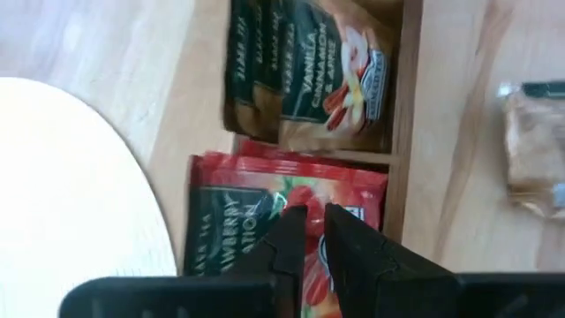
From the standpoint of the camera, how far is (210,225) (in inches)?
3.75

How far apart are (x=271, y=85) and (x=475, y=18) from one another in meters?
0.137

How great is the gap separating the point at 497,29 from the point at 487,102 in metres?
0.043

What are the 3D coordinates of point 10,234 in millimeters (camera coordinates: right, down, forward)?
(-204, 54, 210)

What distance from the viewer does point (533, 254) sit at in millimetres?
141

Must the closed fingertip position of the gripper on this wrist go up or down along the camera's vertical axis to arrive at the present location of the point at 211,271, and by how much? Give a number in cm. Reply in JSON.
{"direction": "down", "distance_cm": 1.7}

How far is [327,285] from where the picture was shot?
107 millimetres

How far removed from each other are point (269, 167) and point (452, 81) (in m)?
0.124

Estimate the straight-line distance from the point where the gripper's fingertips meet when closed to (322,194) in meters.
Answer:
0.008

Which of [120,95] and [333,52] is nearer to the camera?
[333,52]

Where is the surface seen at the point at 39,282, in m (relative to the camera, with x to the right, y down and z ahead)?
(-0.173, 0.085, 0.199)

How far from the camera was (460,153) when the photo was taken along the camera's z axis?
15.4 centimetres

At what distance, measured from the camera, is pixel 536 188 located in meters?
0.144

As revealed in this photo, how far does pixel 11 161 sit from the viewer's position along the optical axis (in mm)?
218

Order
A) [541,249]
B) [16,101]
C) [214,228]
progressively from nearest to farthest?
[214,228]
[541,249]
[16,101]

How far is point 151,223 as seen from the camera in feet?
0.612

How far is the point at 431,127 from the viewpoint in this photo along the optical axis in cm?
15.9

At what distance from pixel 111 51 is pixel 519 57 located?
26.7 centimetres

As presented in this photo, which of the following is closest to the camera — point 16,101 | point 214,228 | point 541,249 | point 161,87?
point 214,228

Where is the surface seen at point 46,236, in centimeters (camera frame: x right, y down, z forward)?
(-17.1, 5.3, 20.3)

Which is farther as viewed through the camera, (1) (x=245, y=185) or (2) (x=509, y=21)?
(2) (x=509, y=21)

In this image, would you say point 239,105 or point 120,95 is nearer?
point 239,105

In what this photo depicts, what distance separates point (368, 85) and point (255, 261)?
9.7 cm

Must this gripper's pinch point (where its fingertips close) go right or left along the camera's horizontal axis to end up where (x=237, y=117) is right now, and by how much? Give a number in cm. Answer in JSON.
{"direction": "left", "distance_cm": 2.7}

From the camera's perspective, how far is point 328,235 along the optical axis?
0.317ft

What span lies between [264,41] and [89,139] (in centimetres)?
17.0

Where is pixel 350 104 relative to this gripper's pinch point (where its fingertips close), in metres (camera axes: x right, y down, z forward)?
(0.018, -0.044, 0.014)
